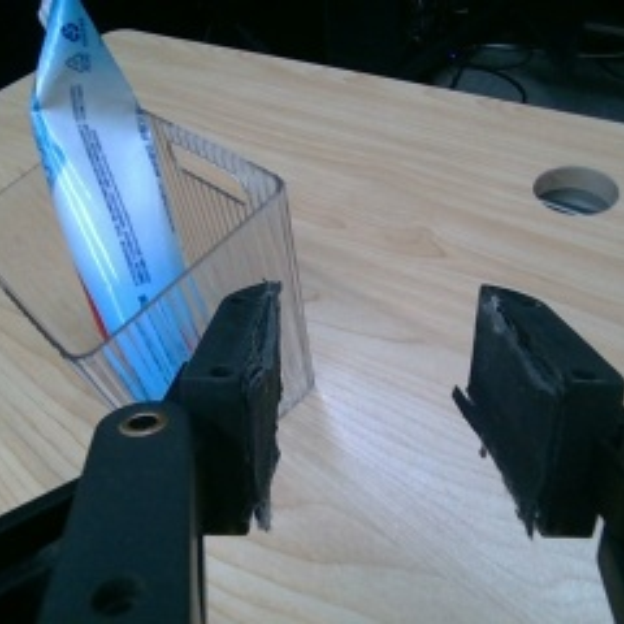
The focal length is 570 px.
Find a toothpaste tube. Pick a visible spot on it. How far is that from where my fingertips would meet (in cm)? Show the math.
Where the fingertips would meet: at (376, 344), depth ≈ 11.2 cm
Toothpaste tube: at (92, 136), depth ≈ 22.4 cm
Forward = object depth − fingertip depth = 22.4 − 11.2 = 11.2 cm
Right of the fingertips ≈ -10.4 cm
Down from the fingertips ≈ -7.6 cm
Total distance = √(forward² + right² + down²) = √(11.2² + (-10.4)² + (-7.6)²) = 17.1 cm
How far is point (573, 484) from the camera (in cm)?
7.7
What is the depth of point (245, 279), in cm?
19.6
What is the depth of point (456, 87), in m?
1.713
